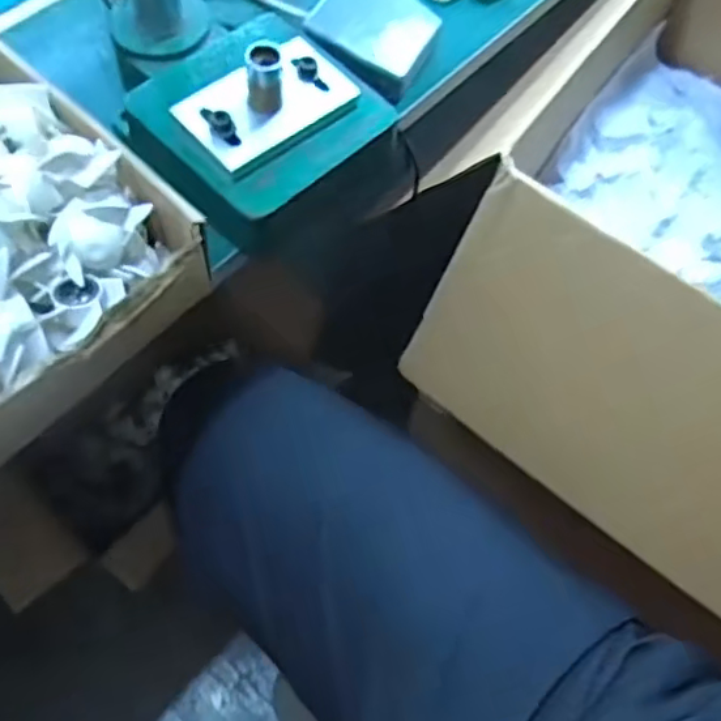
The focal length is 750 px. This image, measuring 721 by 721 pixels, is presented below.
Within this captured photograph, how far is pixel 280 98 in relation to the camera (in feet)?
1.500

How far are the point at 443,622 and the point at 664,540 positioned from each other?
0.595 feet

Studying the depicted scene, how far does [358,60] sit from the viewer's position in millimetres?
518

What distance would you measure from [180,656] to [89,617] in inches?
5.33

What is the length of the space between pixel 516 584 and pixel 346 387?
520 millimetres

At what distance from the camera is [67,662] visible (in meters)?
0.939

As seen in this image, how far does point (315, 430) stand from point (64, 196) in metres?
0.214

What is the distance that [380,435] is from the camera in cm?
52.2

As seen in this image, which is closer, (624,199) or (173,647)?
(624,199)

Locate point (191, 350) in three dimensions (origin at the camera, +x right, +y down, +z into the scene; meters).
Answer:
(-0.268, -0.016, 1.182)

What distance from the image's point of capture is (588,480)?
0.560 metres

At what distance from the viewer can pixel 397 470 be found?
51.0 centimetres

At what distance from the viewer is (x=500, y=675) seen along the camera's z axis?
0.462 m

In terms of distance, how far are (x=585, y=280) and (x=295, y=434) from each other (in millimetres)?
222

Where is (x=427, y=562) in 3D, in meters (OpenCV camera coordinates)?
(0.044, 0.131, 0.485)

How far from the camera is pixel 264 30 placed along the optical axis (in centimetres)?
51.7

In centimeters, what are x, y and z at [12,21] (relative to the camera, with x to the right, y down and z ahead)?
(-25.4, -24.8, 54.5)

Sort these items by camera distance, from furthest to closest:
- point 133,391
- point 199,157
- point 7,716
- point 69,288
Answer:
point 133,391 > point 7,716 > point 199,157 > point 69,288

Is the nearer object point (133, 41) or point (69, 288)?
point (69, 288)

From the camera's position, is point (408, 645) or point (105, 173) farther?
point (408, 645)

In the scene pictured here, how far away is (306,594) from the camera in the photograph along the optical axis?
0.488 meters

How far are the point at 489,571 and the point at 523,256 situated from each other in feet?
0.702

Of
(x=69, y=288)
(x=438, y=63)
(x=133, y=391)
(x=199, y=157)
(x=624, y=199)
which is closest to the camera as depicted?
(x=69, y=288)
